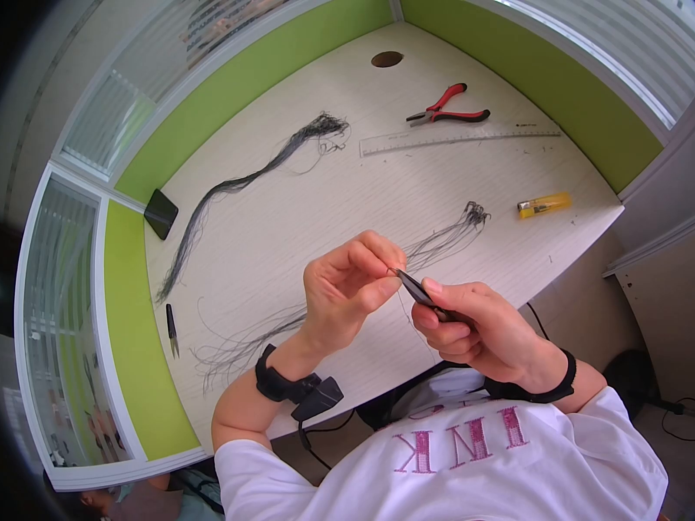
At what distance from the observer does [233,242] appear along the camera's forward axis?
1.323 ft

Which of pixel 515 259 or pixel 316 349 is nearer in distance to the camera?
pixel 316 349

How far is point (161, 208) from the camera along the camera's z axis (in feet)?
1.65

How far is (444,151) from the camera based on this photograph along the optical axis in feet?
1.05

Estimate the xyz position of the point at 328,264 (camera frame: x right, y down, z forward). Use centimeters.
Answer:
(-1.5, 0.3, 21.0)

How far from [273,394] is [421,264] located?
22.3 cm

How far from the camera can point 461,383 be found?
0.36 metres

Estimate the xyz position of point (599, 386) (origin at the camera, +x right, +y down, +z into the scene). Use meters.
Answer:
(0.298, 0.158, 0.184)

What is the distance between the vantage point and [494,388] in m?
0.25

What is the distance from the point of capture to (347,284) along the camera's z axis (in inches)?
9.01

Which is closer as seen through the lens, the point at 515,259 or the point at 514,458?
the point at 514,458

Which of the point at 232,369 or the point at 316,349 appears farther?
the point at 232,369

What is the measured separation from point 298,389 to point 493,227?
0.29 m

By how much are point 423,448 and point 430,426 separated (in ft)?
0.10

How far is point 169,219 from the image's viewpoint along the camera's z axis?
0.48 meters

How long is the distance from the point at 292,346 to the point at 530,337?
0.686 feet

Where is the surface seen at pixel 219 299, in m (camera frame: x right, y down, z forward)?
(-0.205, 0.061, 0.389)

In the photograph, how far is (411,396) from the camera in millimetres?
403

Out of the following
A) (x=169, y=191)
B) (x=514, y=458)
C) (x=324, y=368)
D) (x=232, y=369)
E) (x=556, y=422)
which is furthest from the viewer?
(x=169, y=191)

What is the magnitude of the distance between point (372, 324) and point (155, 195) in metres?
0.61

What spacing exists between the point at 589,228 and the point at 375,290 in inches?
11.72

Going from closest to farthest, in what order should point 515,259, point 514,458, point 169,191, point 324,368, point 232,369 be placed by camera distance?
point 514,458 < point 515,259 < point 324,368 < point 232,369 < point 169,191

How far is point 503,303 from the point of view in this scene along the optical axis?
0.557ft
